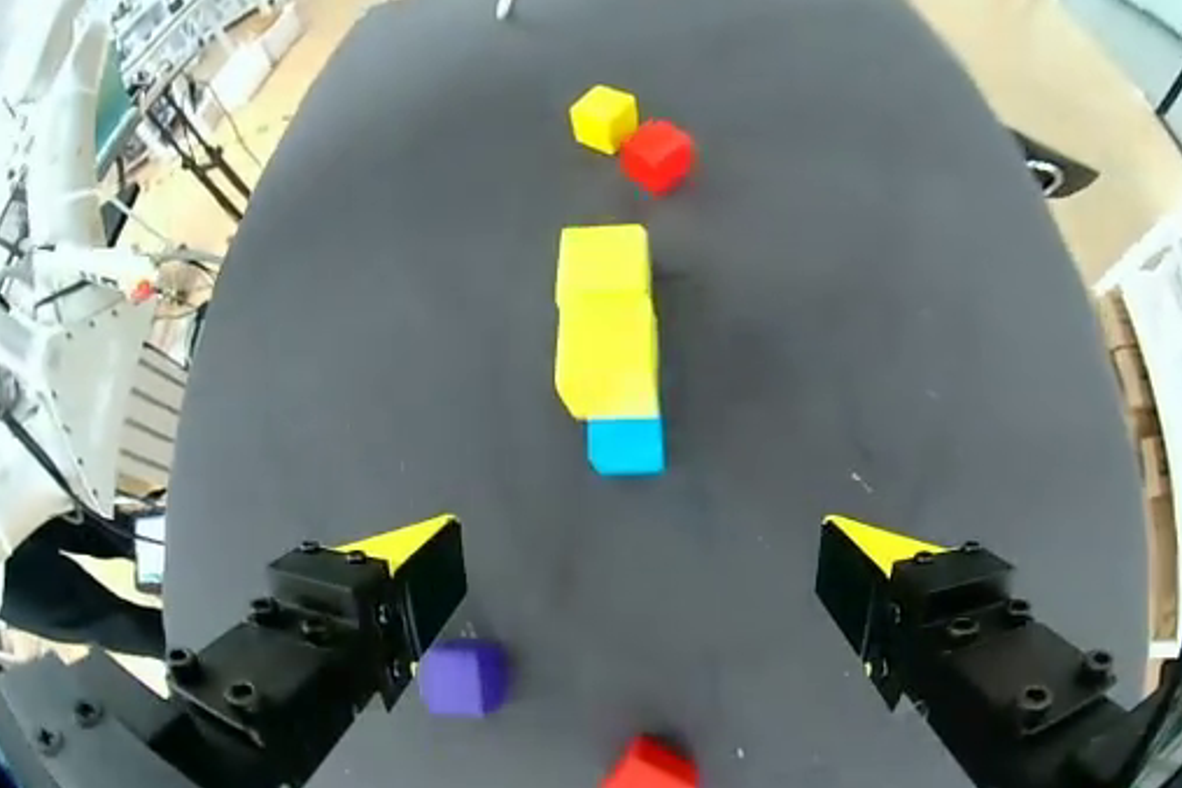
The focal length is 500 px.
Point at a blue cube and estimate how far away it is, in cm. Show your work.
Position in the image: (625, 448)
Edges: (588, 446), (663, 446)
Size in pixels = 663 − 588 = 75 px
True size ≈ 3.1 cm
Depth = focal length × true size ÷ size in pixels = 500 × 3.1 ÷ 75 = 20.7 cm
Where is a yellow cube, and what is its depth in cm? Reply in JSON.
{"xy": [604, 117], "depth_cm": 28.0}
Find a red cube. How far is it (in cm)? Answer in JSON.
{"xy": [656, 157], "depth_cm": 26.5}
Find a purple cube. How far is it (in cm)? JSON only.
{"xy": [465, 672], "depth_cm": 16.0}
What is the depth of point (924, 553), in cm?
7.3
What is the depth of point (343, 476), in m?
0.225
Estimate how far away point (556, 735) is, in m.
0.172
